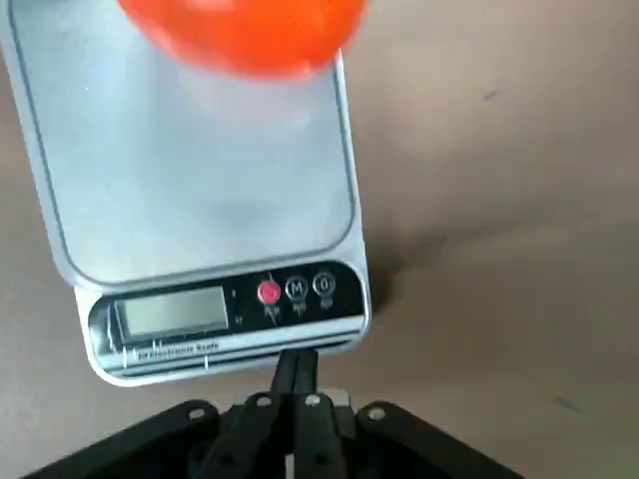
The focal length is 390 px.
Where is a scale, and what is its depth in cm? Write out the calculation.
Position in the image: (201, 161)
Endpoints: (37, 197), (354, 159)
Span in pixels = sqrt((354 - 37)^2 + (197 - 159)^2) = 319 px
Actual span: about 14.4 cm
Depth = focal length * actual span / span in pixels = 390 * 14.4 / 319 = 17.6 cm
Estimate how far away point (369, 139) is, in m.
0.221
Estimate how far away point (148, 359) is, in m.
0.201
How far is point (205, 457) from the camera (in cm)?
8.2
